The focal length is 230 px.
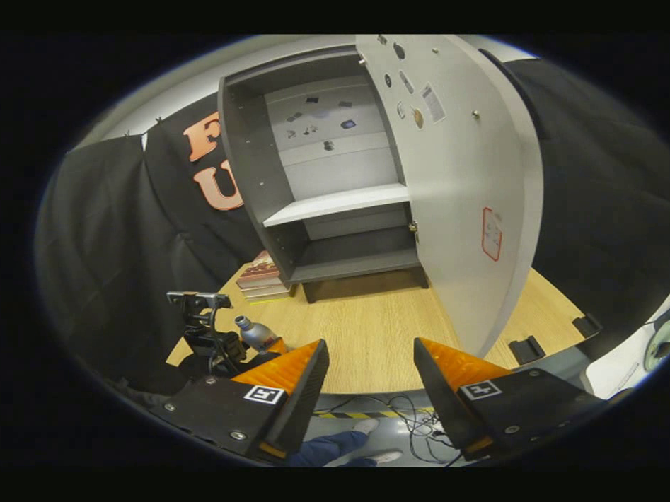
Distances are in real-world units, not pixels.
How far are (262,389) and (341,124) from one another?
0.910 metres

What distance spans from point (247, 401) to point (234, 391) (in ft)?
0.035

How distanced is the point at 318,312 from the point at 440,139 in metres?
0.634

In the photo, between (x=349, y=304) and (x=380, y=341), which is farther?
(x=349, y=304)

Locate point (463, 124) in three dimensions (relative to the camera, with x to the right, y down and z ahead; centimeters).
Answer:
(9.5, -11.4, 12.7)

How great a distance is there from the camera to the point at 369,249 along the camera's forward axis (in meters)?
0.839

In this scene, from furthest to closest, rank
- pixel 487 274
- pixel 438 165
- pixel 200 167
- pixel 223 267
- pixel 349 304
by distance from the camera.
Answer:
pixel 223 267 → pixel 200 167 → pixel 349 304 → pixel 438 165 → pixel 487 274

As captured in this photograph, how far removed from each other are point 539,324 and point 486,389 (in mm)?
536

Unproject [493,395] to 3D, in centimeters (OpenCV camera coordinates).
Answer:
(5.8, 6.3, 5.2)

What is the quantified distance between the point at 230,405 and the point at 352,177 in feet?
2.882

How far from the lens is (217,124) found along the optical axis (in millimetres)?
911

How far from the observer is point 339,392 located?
1.334 feet

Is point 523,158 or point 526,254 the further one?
point 526,254

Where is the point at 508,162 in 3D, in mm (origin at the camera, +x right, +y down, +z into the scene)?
(97, -60, 91)

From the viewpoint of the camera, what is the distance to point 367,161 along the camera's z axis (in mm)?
804

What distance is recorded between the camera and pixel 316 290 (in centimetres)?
80.5

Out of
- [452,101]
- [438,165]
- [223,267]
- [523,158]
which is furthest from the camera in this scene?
[223,267]

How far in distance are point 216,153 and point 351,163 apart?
77.2cm

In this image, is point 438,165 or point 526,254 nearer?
point 526,254

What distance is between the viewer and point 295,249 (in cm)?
84.2

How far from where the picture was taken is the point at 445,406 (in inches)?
2.77

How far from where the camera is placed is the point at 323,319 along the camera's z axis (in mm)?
649

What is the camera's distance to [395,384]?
38.9 centimetres
